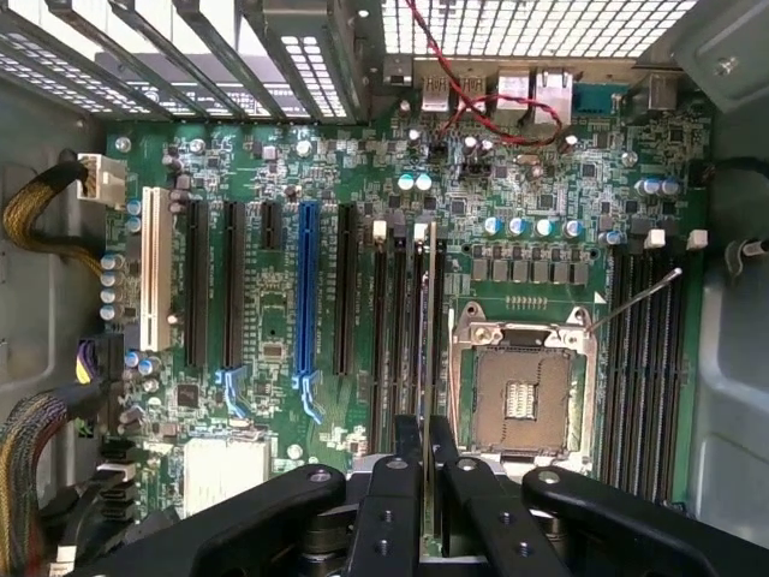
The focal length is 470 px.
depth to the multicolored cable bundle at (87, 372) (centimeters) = 22.5
